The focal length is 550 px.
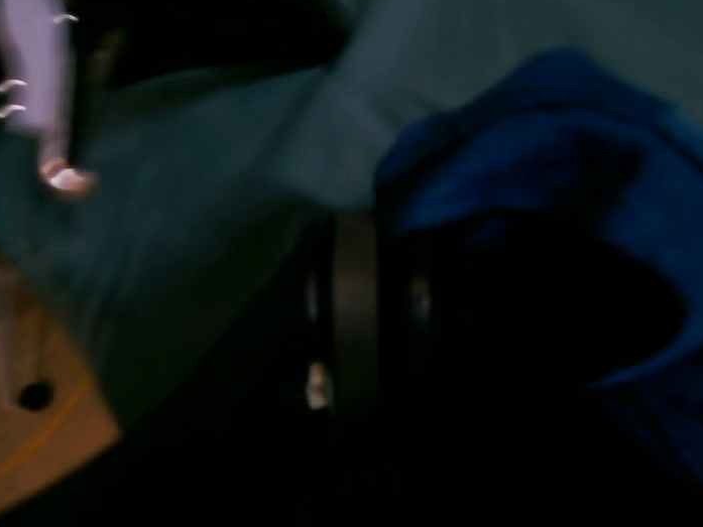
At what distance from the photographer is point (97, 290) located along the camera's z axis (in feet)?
0.838

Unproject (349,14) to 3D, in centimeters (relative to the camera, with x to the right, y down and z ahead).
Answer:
(0.0, -9.7, 21.8)

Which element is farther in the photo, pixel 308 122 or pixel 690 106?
pixel 308 122

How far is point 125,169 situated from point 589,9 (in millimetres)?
205

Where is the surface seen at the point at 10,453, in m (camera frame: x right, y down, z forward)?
(-0.763, 0.429, 1.262)

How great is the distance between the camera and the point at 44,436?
4.053ft

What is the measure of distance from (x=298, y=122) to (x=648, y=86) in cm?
12.3

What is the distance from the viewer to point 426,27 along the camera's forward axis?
0.653ft

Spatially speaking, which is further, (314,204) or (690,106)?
(314,204)

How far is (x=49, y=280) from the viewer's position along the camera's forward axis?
0.901 ft

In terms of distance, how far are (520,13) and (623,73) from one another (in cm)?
4.2

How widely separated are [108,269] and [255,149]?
0.298 ft

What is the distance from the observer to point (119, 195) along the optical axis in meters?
0.261

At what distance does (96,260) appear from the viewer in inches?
10.24

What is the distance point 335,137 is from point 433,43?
4.8 cm

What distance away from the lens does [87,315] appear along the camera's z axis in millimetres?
255

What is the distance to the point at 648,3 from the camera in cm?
16.1

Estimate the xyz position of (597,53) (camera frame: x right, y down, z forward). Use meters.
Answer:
(0.074, -0.063, 0.165)

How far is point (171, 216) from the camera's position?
0.241m

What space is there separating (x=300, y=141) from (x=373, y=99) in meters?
0.033
